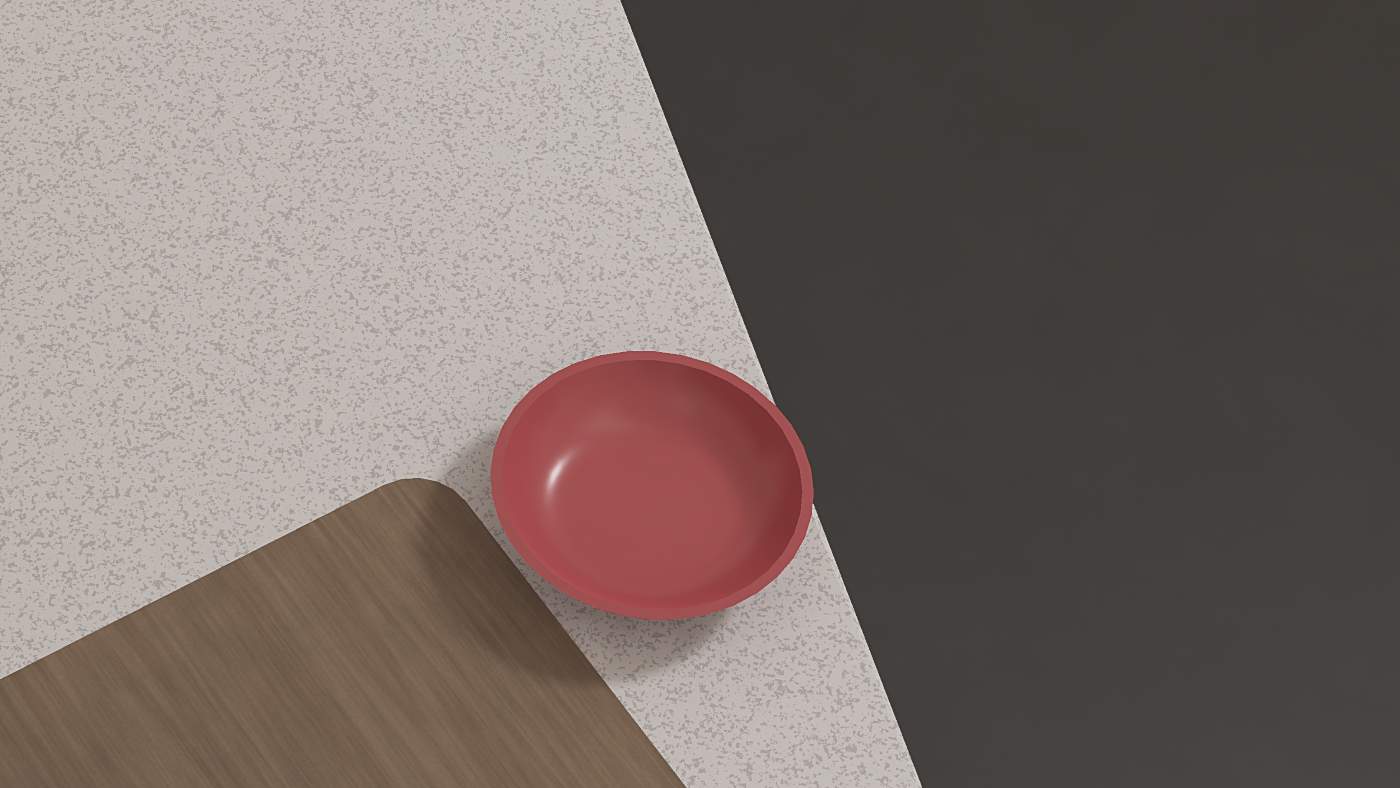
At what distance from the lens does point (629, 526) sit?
3.108 ft

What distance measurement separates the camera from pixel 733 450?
37.85 inches

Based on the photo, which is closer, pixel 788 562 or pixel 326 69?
pixel 788 562

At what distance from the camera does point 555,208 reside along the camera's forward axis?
1012mm

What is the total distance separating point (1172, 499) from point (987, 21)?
0.32m

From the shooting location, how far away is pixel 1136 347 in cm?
184.1

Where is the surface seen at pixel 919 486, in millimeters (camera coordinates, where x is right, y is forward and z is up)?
(108, 1775, -45)

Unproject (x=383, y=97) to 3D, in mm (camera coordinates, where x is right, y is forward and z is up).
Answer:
(-90, 1029, 84)

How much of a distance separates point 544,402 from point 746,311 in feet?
2.88

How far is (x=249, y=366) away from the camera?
3.179ft

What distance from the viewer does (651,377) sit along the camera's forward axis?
0.96 meters

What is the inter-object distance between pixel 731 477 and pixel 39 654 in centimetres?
18.7

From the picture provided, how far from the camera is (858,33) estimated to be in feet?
6.38

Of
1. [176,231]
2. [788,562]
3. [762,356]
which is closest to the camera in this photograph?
[788,562]

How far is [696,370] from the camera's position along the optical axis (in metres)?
0.96

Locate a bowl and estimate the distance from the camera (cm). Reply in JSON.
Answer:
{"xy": [652, 485], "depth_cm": 95.6}

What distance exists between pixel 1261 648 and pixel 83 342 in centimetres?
89.9

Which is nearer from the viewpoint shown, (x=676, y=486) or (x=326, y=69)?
(x=676, y=486)
